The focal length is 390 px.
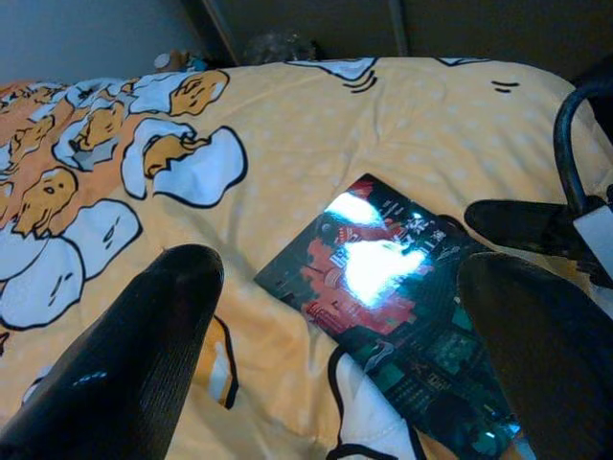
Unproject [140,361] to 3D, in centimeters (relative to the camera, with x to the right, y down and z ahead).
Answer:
(-2.7, 2.1, 6.2)

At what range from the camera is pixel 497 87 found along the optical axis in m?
0.386

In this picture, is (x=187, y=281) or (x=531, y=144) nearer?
(x=187, y=281)

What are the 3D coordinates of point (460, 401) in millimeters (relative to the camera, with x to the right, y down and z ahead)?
(95, 107, 237)

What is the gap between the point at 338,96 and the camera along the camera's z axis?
0.449 meters

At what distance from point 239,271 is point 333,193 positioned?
0.110m

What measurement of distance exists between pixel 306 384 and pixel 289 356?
2.2 centimetres

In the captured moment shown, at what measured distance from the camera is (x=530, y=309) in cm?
7.2

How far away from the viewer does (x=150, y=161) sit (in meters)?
0.470

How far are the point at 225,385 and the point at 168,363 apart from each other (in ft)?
0.764

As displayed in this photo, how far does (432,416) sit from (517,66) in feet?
1.213

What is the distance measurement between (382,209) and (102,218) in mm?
341

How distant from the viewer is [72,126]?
26.56 inches

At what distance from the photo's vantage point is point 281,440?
0.764ft

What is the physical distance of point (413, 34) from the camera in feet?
3.666

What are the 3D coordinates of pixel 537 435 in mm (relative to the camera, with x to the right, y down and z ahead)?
(42, 38, 70)

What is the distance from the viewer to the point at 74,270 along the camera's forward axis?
16.95 inches

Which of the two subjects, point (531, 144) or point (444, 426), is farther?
point (531, 144)

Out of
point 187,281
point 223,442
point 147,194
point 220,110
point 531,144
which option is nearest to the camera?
point 187,281

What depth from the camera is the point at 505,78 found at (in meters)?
0.395

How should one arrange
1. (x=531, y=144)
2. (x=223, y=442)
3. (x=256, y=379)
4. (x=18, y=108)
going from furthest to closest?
(x=18, y=108) → (x=531, y=144) → (x=256, y=379) → (x=223, y=442)

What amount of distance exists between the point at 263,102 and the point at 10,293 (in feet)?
1.244
